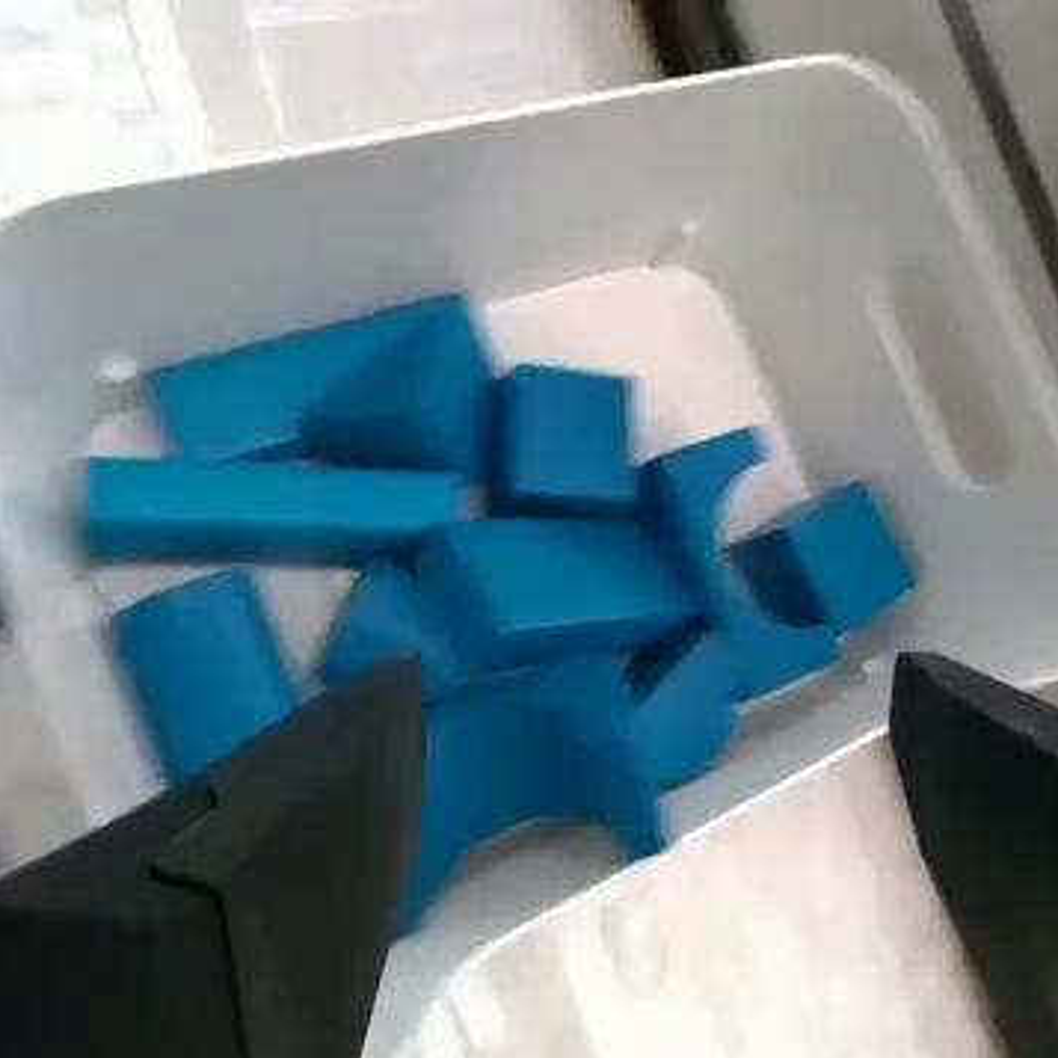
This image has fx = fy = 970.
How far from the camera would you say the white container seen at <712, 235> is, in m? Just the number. 0.261
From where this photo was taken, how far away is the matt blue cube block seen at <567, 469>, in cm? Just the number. 21.8
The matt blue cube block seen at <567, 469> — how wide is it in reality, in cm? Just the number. 3.1
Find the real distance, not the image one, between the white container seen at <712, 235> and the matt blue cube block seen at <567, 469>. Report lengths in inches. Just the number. 3.5
